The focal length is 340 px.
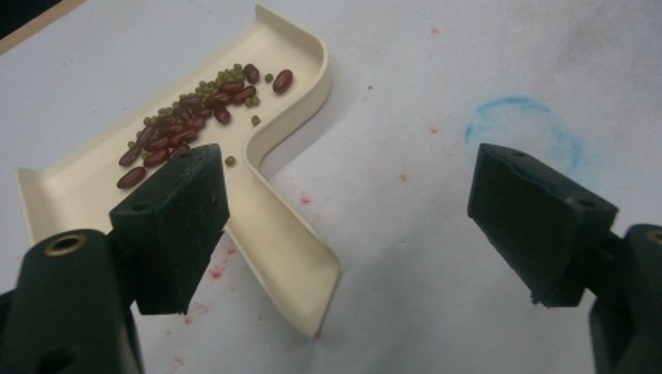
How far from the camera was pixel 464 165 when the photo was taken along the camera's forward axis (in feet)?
0.487

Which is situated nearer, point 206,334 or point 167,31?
point 206,334

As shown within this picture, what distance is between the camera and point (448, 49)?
0.607ft

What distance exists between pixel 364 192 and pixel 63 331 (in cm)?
11.9

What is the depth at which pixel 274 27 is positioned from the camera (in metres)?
0.220

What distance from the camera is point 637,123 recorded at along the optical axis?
140 millimetres

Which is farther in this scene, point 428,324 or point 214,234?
point 428,324

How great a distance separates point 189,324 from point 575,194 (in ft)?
0.469

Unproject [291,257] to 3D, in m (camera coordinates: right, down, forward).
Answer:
(-0.017, 0.030, 0.146)

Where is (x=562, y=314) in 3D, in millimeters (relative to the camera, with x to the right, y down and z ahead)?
(78, 43, 114)

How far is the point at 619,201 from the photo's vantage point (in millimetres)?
127

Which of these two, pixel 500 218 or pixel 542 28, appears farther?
pixel 542 28

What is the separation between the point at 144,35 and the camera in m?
0.267

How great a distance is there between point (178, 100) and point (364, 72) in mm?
118

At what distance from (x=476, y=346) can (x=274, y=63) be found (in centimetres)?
18.6

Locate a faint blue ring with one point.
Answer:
[519, 133]

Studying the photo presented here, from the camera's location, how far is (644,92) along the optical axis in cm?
14.6

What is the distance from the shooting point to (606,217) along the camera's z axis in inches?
2.61

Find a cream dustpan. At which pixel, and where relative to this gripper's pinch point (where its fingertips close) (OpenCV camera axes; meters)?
(274, 195), offset (-0.032, 0.009, 0.054)
